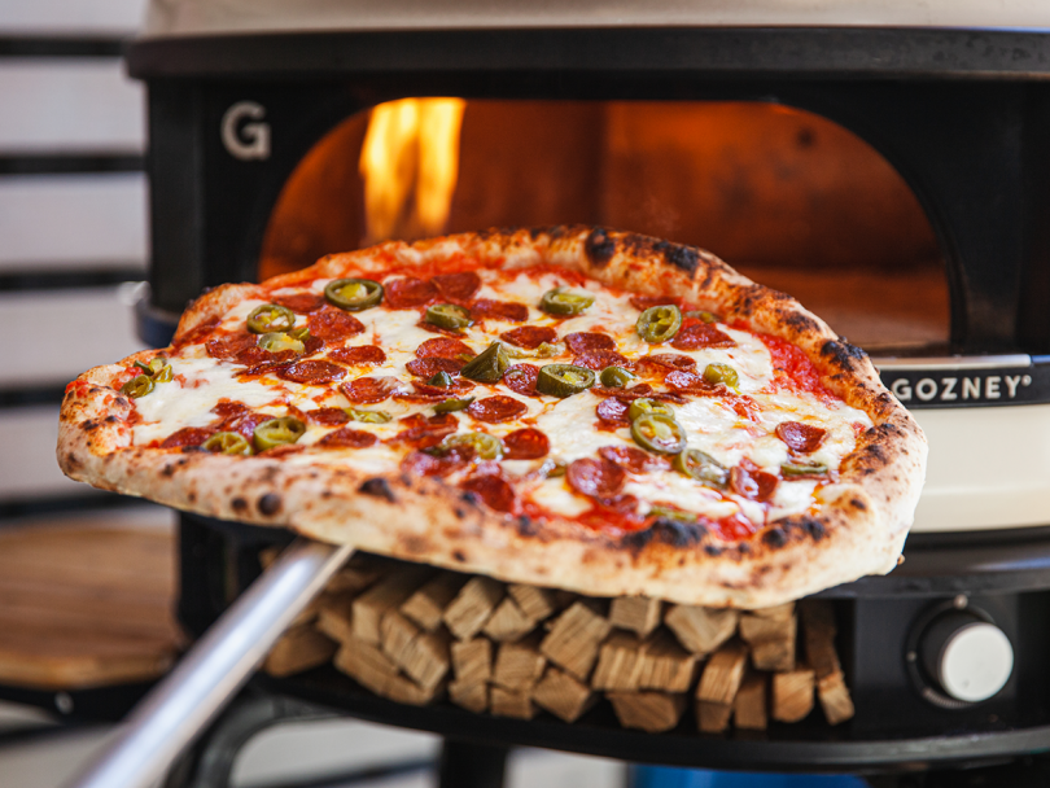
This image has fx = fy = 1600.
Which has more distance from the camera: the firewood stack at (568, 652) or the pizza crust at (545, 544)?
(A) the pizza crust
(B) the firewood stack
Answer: (B) the firewood stack
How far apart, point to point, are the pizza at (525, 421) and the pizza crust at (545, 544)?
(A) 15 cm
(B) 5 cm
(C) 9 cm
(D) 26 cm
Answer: (C) 9 cm
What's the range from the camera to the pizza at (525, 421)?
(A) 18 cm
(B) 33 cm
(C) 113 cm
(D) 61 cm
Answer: (D) 61 cm
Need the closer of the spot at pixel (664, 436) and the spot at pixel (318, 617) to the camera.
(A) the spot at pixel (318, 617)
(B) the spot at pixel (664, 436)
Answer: (B) the spot at pixel (664, 436)
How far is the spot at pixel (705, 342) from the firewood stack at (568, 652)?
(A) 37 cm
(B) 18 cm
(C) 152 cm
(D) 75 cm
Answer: (B) 18 cm
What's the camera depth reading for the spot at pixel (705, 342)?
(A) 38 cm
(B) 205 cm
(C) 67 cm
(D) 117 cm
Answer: (C) 67 cm
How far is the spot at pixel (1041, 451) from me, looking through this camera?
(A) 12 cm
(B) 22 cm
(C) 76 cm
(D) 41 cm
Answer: (C) 76 cm
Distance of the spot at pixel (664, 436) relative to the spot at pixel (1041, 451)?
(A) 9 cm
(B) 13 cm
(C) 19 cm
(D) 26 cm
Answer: (D) 26 cm
